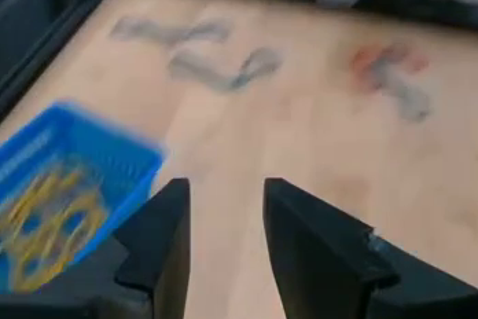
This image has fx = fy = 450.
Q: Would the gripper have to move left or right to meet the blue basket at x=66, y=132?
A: left
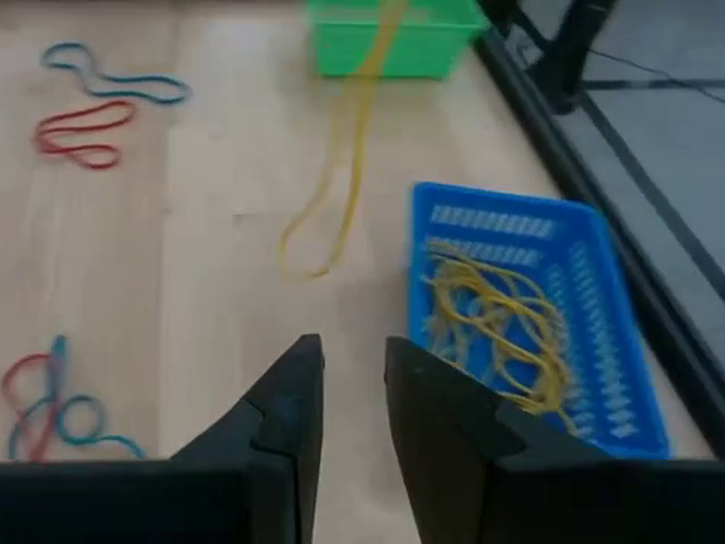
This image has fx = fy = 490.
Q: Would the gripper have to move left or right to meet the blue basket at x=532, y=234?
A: right
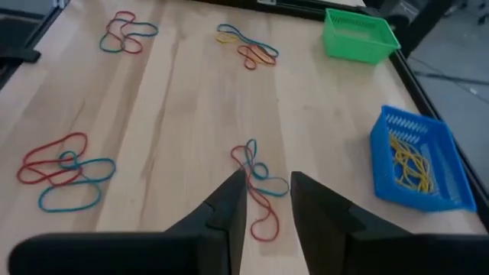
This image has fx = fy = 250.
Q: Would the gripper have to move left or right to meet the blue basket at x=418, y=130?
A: right
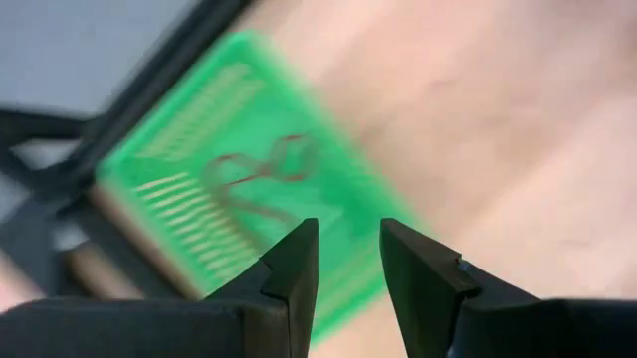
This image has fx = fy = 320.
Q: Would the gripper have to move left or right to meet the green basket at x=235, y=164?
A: left
